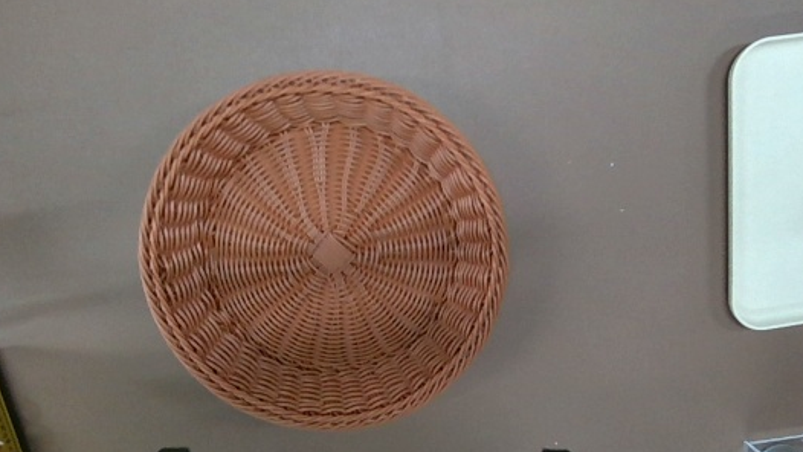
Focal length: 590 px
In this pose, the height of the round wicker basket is 2.3 in.
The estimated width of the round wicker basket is 11.4 in.
